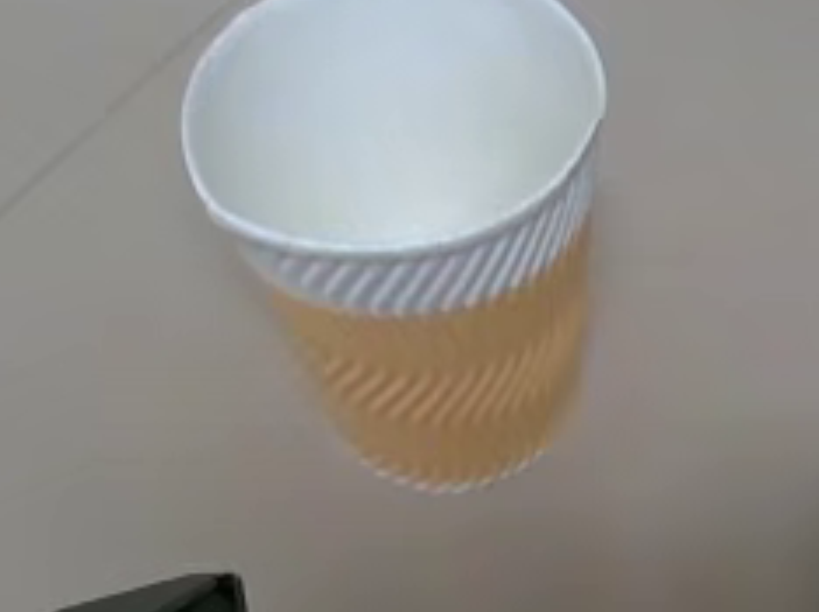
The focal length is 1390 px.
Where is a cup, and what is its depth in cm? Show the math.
Position in the image: (393, 117)
Endpoints: (275, 303), (603, 108)
Span in pixels = √((603 − 275)² + (303 − 108)²) = 382 px
Real span ≈ 6.6 cm
Depth = focal length × real span / span in pixels = 1390 × 6.6 / 382 = 24.0 cm
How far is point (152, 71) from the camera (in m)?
0.368
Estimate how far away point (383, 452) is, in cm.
27.6
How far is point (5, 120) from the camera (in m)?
0.363
